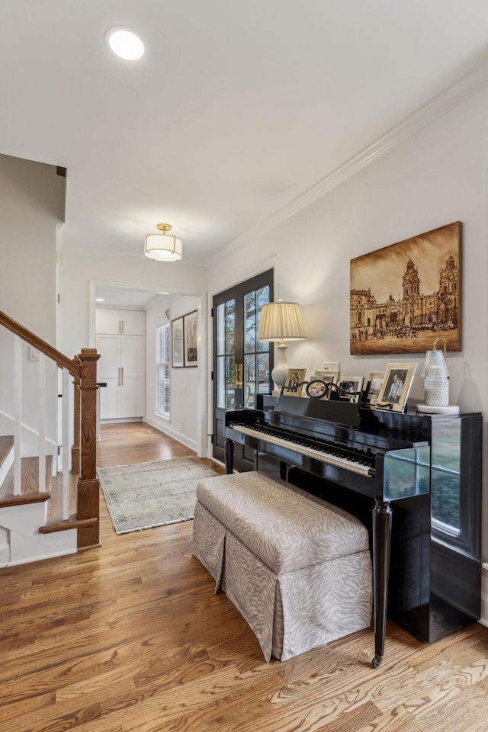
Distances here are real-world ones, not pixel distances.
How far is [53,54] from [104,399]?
22.1 ft

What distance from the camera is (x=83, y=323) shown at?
416 cm

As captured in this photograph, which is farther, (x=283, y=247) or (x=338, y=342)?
(x=283, y=247)

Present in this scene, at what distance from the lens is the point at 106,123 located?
2.01 metres

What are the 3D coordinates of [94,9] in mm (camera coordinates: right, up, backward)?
(-545, 1296, -1369)

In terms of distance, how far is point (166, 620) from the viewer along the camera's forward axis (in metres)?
1.73

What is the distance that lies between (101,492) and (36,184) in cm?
288

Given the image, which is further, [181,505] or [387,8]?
[181,505]

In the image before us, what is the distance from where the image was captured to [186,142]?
86.6 inches

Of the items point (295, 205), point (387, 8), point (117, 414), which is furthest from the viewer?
point (117, 414)

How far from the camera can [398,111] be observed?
1.94m

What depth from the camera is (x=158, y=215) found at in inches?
128

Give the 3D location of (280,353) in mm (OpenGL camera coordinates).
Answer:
(289, 100, -3008)

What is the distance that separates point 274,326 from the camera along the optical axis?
2707 millimetres

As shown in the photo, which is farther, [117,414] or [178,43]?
[117,414]

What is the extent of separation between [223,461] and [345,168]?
3.22 meters

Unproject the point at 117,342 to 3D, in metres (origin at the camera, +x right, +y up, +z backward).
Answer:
(-2.64, 0.48, -7.84)

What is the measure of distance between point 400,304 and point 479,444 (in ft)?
2.63

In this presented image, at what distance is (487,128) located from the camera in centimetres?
166

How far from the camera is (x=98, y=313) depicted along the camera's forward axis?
775 centimetres

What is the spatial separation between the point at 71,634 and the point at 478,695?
1.61 m

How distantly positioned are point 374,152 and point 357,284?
2.51ft

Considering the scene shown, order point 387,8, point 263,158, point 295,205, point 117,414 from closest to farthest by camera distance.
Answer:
point 387,8 < point 263,158 < point 295,205 < point 117,414
